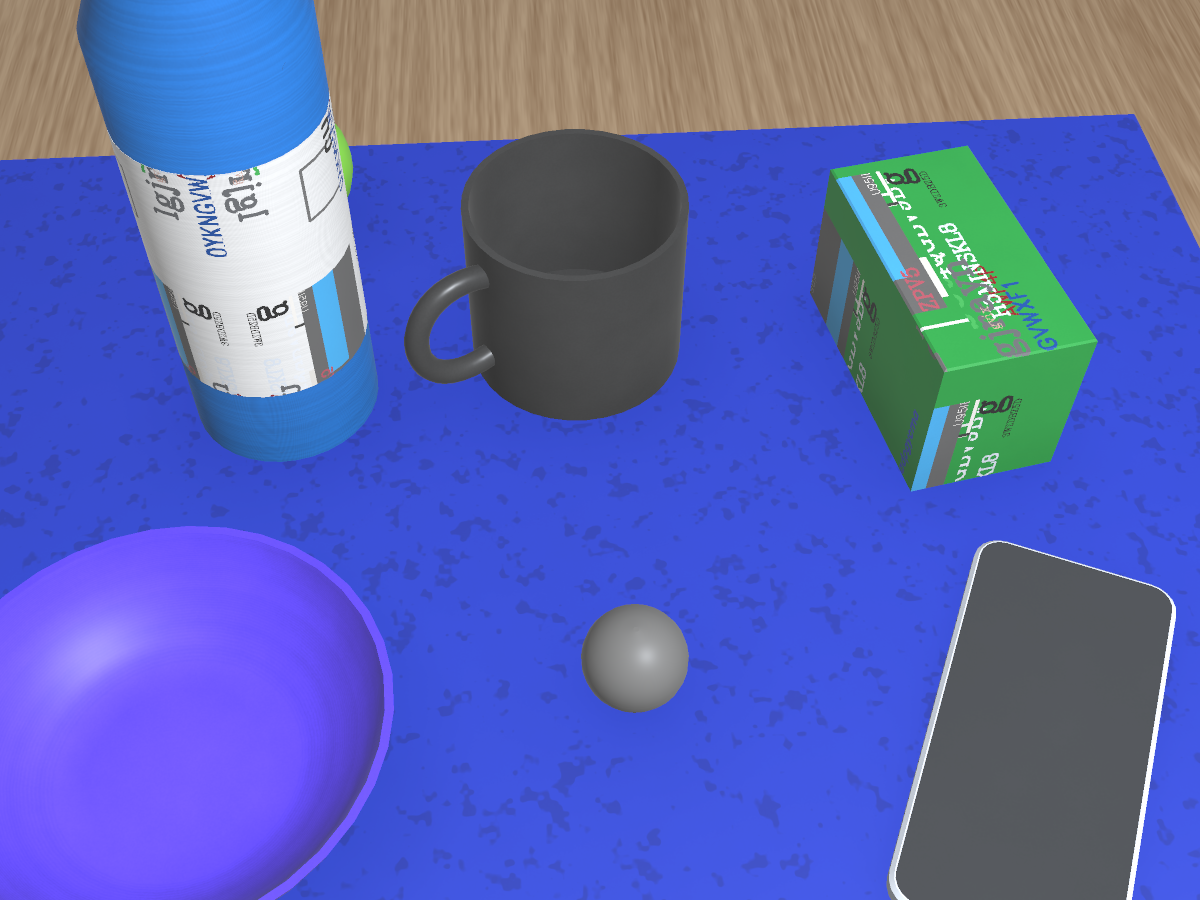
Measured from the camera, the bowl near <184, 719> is 51 cm away.
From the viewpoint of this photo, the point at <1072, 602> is 54 cm away.
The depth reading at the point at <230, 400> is 56 cm.
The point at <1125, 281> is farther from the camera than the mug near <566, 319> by 10 cm.
